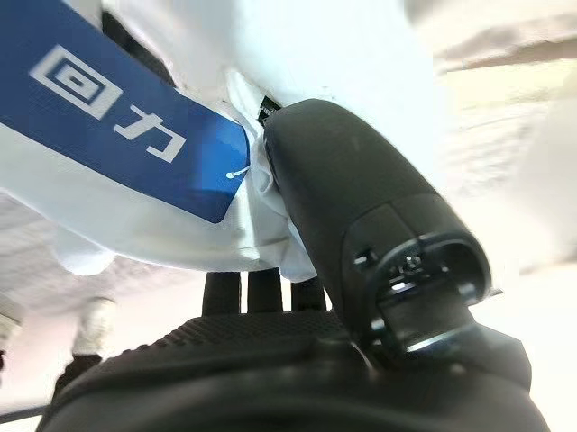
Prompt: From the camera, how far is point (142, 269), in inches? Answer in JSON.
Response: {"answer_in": 37.2}

